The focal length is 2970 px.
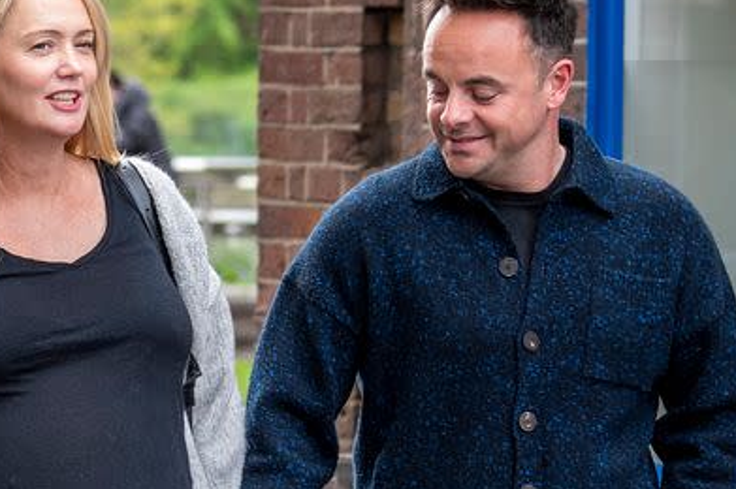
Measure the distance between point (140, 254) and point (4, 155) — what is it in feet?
0.87

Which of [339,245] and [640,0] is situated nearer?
[339,245]

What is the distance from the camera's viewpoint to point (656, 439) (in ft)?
15.1

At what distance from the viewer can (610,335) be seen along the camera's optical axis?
445 cm

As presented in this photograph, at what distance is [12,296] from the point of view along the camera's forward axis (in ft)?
14.8

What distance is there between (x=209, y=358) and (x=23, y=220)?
40 cm

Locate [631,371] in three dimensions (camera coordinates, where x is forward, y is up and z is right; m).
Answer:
(4.47, -0.19, 0.39)

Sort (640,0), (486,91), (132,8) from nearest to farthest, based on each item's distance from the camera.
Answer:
(486,91) < (640,0) < (132,8)

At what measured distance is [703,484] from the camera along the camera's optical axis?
4534 millimetres

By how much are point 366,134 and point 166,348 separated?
10.3ft

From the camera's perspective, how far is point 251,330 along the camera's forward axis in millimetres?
23912

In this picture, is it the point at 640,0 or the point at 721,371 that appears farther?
the point at 640,0

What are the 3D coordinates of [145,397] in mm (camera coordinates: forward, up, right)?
(4578, -237, -343)

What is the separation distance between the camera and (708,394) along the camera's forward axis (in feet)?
15.0

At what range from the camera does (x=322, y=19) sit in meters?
7.74

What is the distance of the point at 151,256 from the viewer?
4.70 meters

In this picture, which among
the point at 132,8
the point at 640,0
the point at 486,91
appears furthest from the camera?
the point at 132,8

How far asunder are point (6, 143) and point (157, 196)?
11.5 inches

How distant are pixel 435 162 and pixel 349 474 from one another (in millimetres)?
2954

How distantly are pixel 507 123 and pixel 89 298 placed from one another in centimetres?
70

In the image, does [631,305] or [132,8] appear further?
[132,8]

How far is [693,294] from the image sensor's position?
454 cm

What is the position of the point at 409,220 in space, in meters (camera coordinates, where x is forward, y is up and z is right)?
(4.48, 0.04, 0.06)
